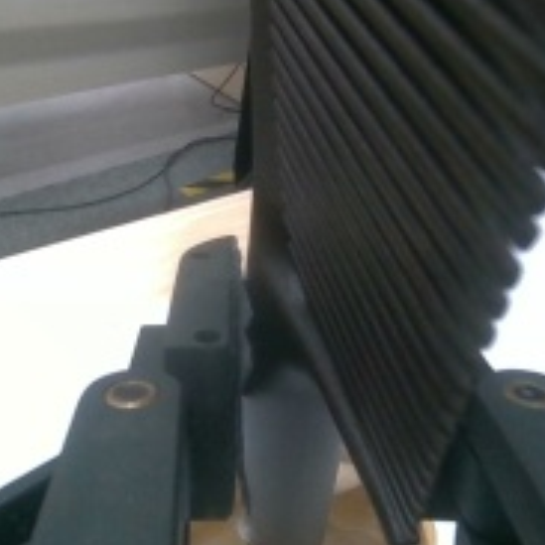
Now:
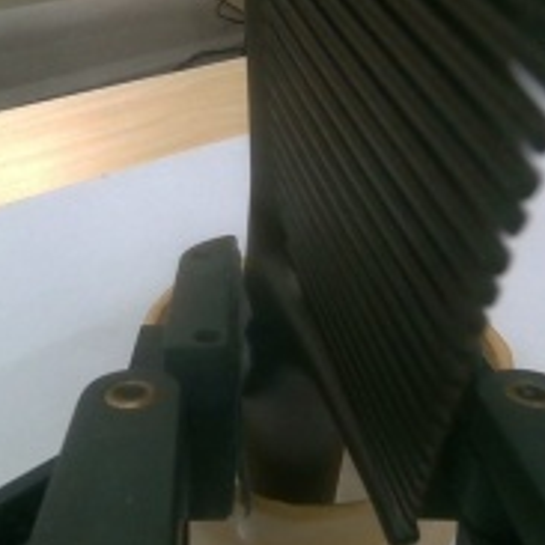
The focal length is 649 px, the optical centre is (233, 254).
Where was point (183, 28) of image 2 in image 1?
[179, 117]
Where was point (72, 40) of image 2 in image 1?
[74, 129]
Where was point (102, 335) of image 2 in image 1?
hidden
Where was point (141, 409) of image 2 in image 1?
on the gripper
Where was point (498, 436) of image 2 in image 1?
on the gripper
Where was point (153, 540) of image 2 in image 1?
on the gripper
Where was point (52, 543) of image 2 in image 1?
on the gripper
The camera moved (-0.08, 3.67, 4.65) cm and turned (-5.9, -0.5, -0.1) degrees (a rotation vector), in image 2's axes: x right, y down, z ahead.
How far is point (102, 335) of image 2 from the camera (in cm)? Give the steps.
In image 1: hidden, so can't triangulate
Depth by eye ≈ 22.3 cm
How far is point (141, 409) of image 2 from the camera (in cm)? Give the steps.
In image 1: it moves with the camera, so can't triangulate
Depth by eye ≈ 6.7 cm
